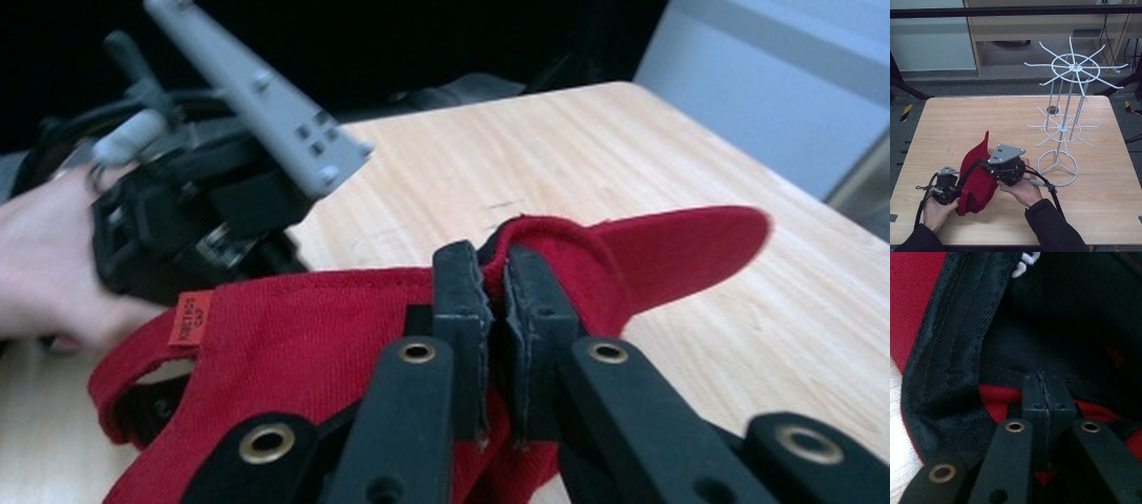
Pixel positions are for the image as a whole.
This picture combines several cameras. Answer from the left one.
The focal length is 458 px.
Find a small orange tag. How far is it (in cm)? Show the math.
Pixel: (189, 318)
Edge pixels: (184, 345), (195, 292)
Size in pixels = √((195 - 184)² + (345 - 292)²) = 54 px
True size ≈ 1.4 cm
Distance = focal length · true size / size in pixels = 458 · 1.4 / 54 = 11.9 cm
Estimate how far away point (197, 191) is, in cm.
16.6
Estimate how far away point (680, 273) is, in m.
0.195
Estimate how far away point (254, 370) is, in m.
0.105
